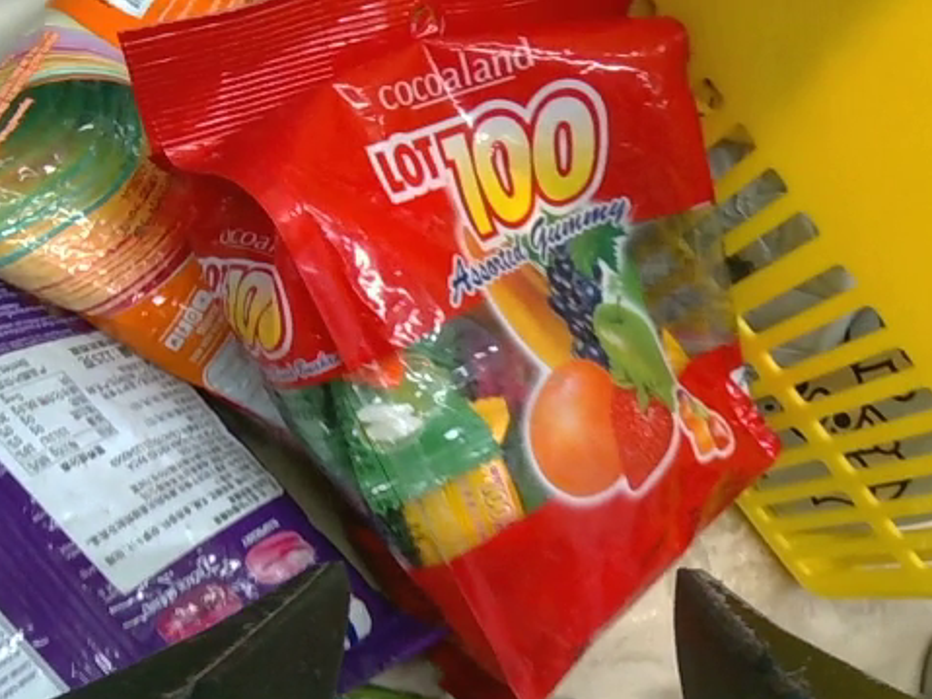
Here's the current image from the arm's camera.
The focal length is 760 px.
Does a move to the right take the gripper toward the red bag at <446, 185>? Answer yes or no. No.
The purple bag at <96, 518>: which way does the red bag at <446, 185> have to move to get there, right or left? Left.
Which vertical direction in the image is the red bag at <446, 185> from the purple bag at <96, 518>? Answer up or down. Up.
